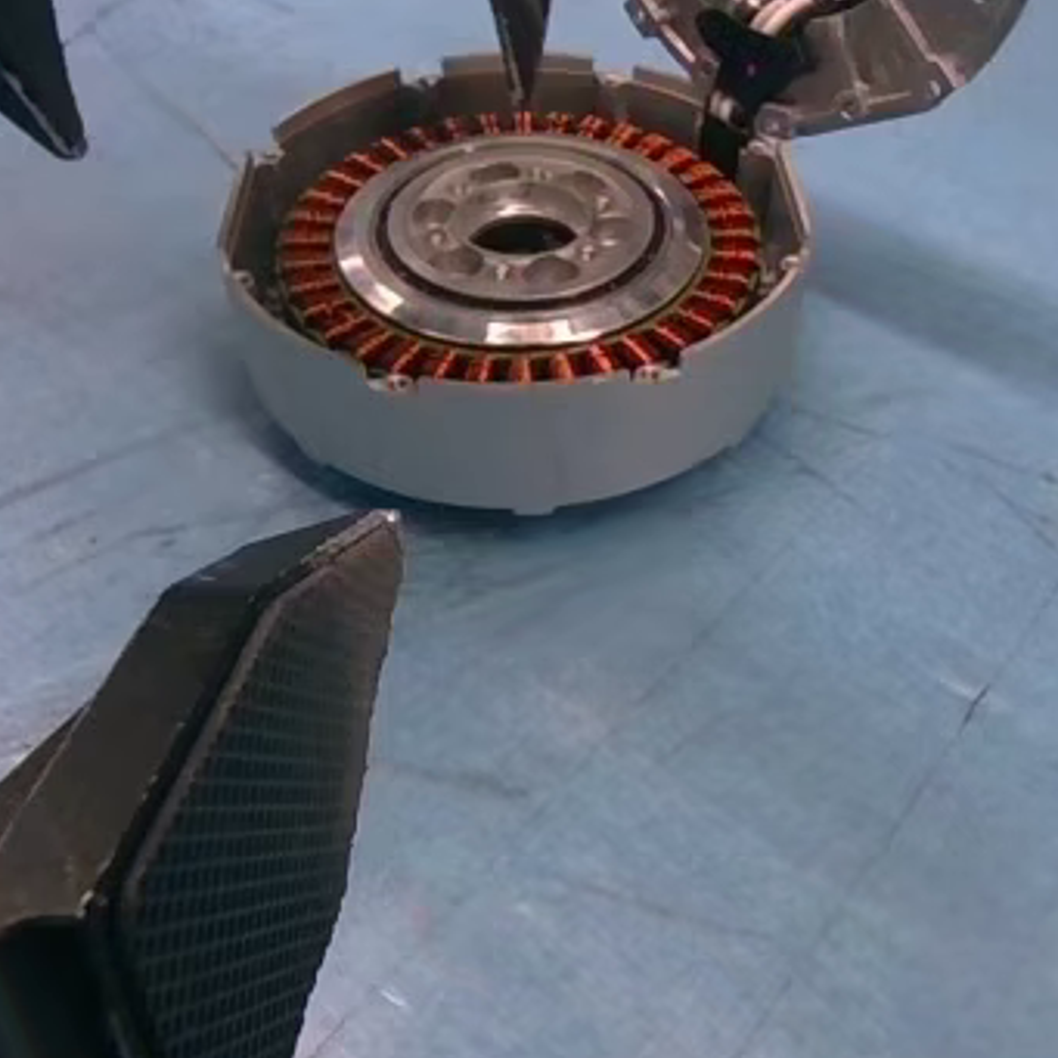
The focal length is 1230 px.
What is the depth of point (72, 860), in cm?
6.0
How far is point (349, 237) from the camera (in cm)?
20.4
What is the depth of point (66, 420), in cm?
20.8
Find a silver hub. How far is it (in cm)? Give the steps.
Location: (494, 240)
Opposite edges: (336, 242), (708, 242)
Apparent size = 708 - 336 = 372 px
Real size ≈ 6.3 cm
Depth = focal length · real size / apparent size = 1230 · 6.3 / 372 = 20.8 cm
